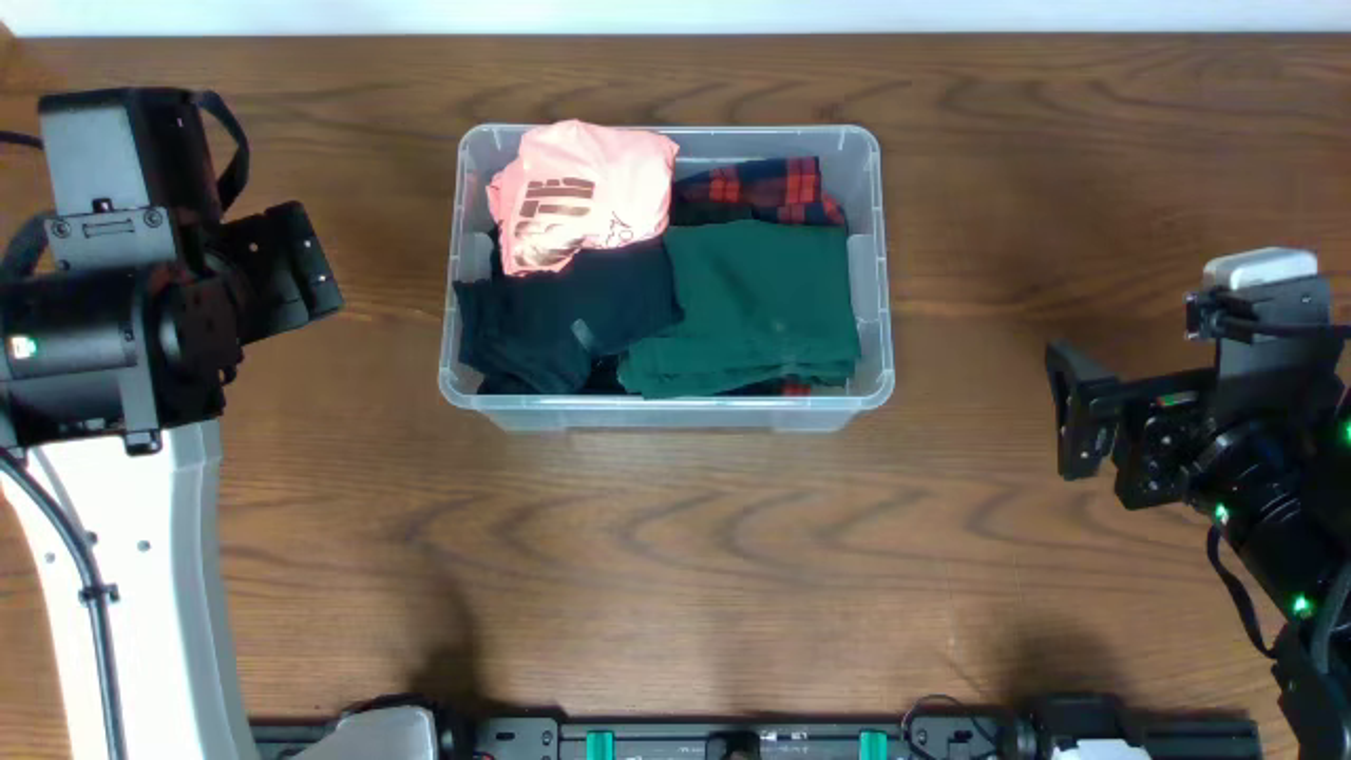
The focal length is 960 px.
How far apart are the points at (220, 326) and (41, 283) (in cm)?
6.4
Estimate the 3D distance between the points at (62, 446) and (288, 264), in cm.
20.5
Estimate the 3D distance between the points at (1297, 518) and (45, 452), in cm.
50.2
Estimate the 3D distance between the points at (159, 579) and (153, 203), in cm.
15.6
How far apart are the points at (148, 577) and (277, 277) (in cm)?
22.2
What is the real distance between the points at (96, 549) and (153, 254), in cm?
12.4
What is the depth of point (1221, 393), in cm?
46.8
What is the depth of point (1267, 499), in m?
0.429
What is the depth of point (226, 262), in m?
0.478
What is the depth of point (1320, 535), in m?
0.403
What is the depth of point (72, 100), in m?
0.386
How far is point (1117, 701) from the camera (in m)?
0.704
